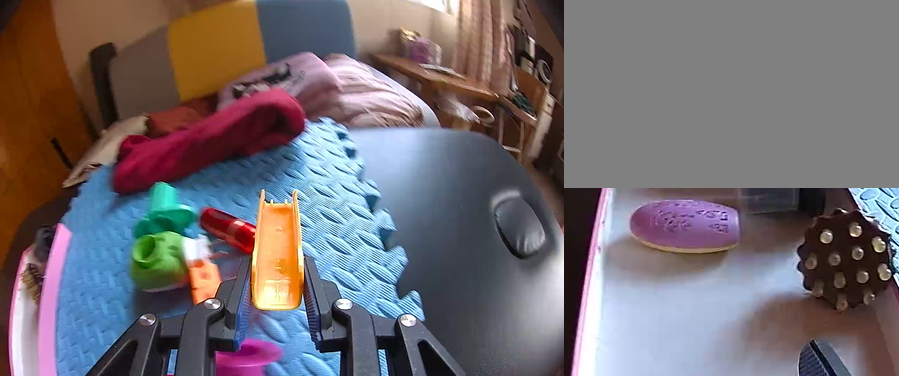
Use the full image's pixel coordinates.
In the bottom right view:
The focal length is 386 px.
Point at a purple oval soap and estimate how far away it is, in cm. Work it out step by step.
Position in the image: (686, 225)
Opposite edges: (629, 226), (739, 226)
Size in pixels = 739 - 629 = 110 px
Physical size ~ 7.4 cm
Distance = focal length * physical size / size in pixels = 386 * 7.4 / 110 = 26.0 cm
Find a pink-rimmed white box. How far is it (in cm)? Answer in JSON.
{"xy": [590, 301], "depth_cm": 20.9}
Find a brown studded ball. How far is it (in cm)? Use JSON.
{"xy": [845, 260], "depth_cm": 21.4}
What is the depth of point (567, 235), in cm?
30.3
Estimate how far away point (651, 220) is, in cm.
25.5
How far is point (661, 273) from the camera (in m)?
0.255
